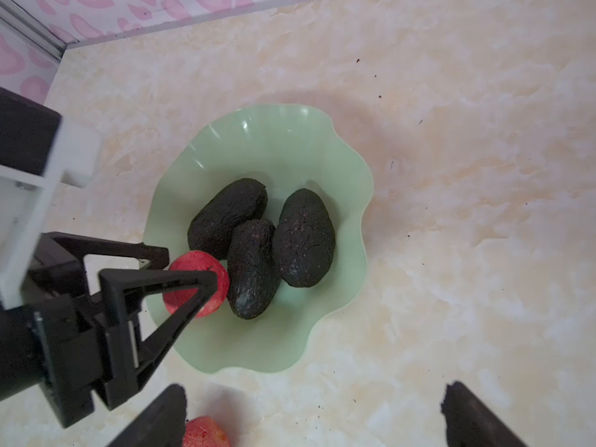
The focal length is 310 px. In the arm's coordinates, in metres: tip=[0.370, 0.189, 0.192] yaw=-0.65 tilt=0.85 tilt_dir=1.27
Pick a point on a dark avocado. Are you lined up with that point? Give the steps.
Dark avocado: pixel (255, 278)
Where the gripper would land if lowered straight down: (388, 356)
Error right in the picture ≈ -0.102 m
Error up in the picture ≈ 0.060 m
Picture right, in the arm's axes = (cos(yaw), sin(yaw)) = (cos(-0.65), sin(-0.65)) = (0.796, -0.605)
Picture up, in the arm's axes = (-sin(yaw), cos(yaw)) = (0.605, 0.796)
Move = error right × picture right + error up × picture up = -0.102 × (0.796, -0.605) + 0.060 × (0.605, 0.796) = (-0.045, 0.109) m
Goal = tip + move = (0.370, 0.189) + (-0.045, 0.109) = (0.325, 0.298) m
Length of the move = √((-0.045)² + 0.109²) = 0.118 m
Lined up (within 0.02 m)? 0.118 ≥ 0.02, so no
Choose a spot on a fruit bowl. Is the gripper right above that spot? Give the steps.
Fruit bowl: pixel (279, 145)
Where the gripper would land if lowered straight down: (388, 356)
Error right in the picture ≈ -0.086 m
Error up in the picture ≈ 0.184 m
Picture right, in the arm's axes = (cos(yaw), sin(yaw)) = (cos(-0.65), sin(-0.65)) = (0.796, -0.605)
Picture up, in the arm's axes = (-sin(yaw), cos(yaw)) = (0.605, 0.796)
Move = error right × picture right + error up × picture up = -0.086 × (0.796, -0.605) + 0.184 × (0.605, 0.796) = (0.043, 0.198) m
Goal = tip + move = (0.370, 0.189) + (0.043, 0.198) = (0.413, 0.387) m
Length of the move = √(0.043² + 0.198²) = 0.203 m
Lined up (within 0.02 m)? 0.203 ≥ 0.02, so no
